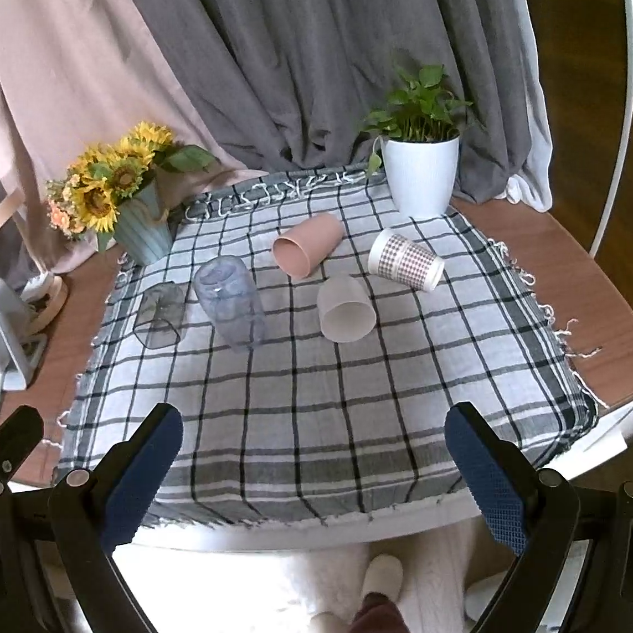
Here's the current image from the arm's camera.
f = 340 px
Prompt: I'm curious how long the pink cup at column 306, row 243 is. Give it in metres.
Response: around 0.119 m

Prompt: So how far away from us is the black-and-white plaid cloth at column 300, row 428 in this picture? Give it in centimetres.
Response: around 36.1 cm

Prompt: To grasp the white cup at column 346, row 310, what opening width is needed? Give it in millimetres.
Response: around 63 mm

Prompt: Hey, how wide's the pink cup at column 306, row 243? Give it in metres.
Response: around 0.066 m

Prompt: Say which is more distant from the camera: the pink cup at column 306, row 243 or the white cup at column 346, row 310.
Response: the pink cup

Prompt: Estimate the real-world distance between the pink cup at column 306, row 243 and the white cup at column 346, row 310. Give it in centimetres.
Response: around 14.2 cm

